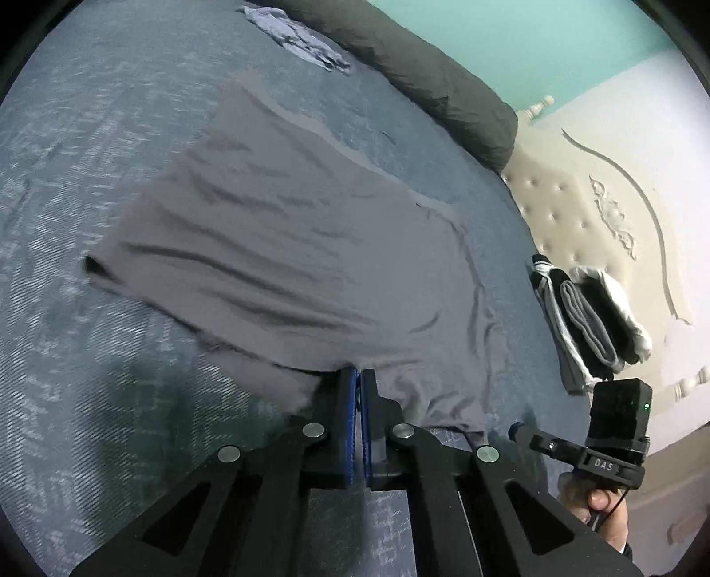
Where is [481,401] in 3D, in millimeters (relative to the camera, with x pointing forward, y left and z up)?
(215, -113, -87)

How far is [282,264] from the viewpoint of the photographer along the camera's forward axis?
0.136m

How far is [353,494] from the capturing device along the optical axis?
108 mm

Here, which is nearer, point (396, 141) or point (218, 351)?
point (218, 351)

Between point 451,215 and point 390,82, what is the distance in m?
0.581

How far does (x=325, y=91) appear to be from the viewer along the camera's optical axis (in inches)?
10.87

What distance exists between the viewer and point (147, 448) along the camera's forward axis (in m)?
0.064

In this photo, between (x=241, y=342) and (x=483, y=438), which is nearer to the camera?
(x=241, y=342)

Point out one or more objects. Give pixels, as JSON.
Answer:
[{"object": "bed", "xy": [89, 177]}, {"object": "dark rolled duvet", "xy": [422, 71]}]

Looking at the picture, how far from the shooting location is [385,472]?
67mm

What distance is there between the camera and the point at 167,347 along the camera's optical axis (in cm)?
8.6

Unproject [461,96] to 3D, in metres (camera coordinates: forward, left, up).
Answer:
(0.644, -0.345, 0.679)

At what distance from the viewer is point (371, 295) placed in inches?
6.77

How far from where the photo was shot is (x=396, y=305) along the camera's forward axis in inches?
7.31

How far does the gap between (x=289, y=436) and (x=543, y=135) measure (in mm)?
1336

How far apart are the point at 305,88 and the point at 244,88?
0.107m

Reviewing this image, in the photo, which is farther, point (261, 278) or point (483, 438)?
point (483, 438)

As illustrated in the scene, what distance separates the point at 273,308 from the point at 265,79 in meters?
0.245
